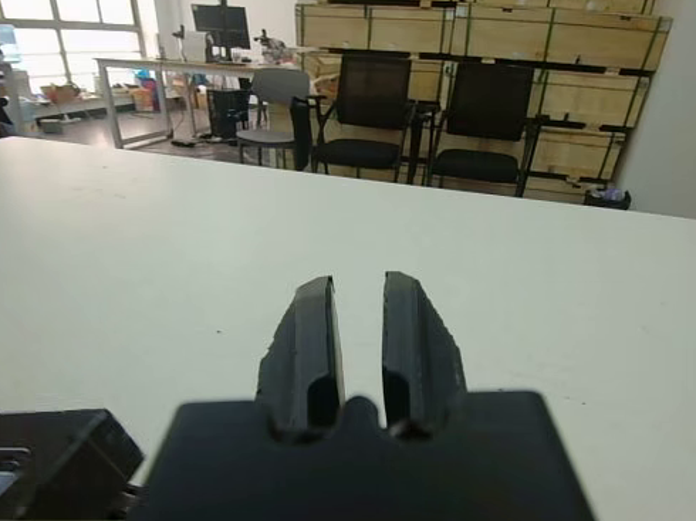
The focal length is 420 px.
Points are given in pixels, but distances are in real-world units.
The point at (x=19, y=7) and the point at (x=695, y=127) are 484.3 cm apart.
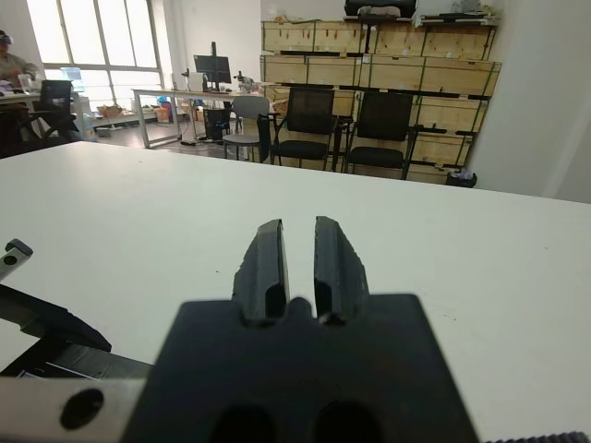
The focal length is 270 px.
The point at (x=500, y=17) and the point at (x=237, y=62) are 307.8 cm apart.
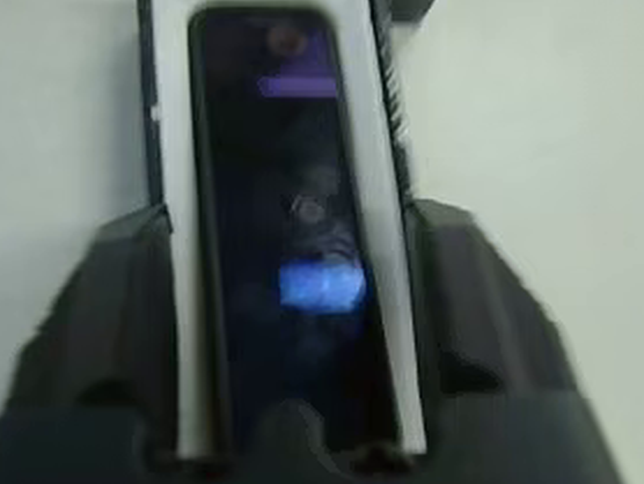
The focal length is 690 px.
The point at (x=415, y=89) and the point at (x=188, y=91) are 6.2 cm apart.
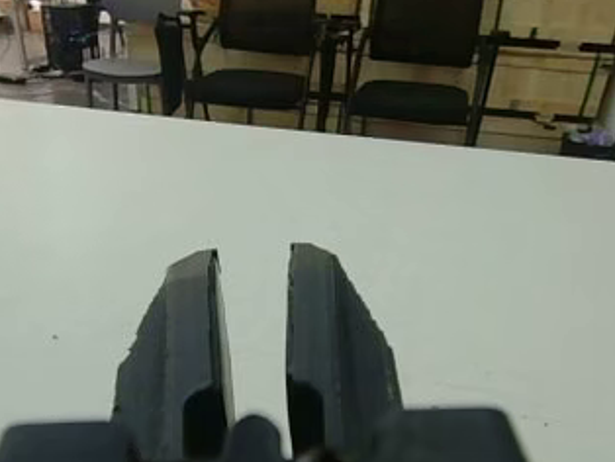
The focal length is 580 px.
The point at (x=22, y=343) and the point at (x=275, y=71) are 245.4 cm apart.
